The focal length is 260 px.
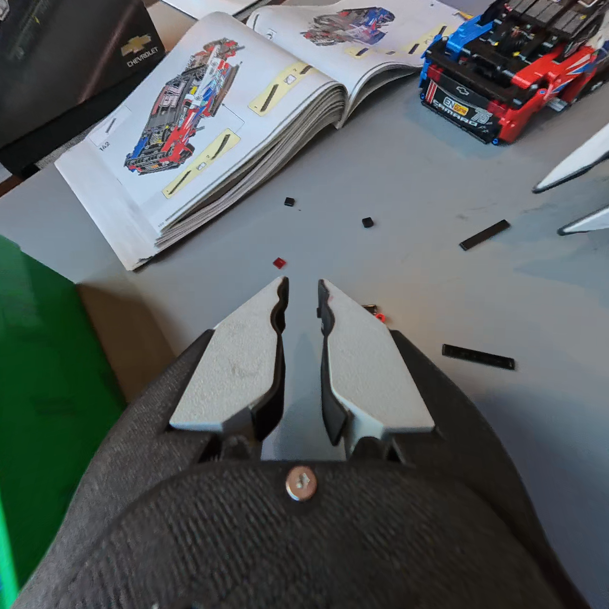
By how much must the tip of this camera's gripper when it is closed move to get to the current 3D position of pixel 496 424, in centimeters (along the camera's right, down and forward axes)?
(13.0, 9.6, 2.1)

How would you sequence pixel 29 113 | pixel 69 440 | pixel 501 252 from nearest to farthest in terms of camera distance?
pixel 69 440, pixel 501 252, pixel 29 113

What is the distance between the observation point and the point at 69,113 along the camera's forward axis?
1.057ft

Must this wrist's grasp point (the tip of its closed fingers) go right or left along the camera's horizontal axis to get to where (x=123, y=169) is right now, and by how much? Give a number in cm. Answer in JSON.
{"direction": "left", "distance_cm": 18.9}

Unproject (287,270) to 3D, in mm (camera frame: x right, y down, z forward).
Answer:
(-15, -30, 225)

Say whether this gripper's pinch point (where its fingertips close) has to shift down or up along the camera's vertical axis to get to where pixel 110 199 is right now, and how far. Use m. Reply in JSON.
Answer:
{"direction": "up", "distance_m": 0.091}

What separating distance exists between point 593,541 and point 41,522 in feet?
0.904

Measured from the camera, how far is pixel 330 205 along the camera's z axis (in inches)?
9.71

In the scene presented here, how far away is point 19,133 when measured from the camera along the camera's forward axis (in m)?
0.305

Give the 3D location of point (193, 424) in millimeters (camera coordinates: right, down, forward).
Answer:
(-28, 30, 64)

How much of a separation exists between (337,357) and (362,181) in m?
0.225

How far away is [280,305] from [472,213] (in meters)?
0.221

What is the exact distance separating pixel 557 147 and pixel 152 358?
16.67 inches

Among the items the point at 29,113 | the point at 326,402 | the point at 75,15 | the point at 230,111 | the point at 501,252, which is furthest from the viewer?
the point at 29,113

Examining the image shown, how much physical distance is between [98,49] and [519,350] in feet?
1.775

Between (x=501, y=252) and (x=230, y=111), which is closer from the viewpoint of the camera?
(x=501, y=252)

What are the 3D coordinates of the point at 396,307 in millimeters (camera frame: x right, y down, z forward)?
(75, 2, 207)

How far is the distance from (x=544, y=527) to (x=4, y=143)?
24.03 inches

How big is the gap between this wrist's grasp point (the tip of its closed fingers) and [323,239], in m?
0.094

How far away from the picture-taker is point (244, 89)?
25.1 cm

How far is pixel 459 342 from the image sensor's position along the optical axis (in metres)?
0.194

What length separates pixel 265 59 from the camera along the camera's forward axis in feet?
0.826

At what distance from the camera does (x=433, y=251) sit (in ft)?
0.729

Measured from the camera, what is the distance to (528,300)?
0.660ft

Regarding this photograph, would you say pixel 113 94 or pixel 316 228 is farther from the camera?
pixel 113 94

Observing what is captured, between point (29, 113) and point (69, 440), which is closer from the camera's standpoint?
point (69, 440)

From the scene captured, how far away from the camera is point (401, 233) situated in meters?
0.231
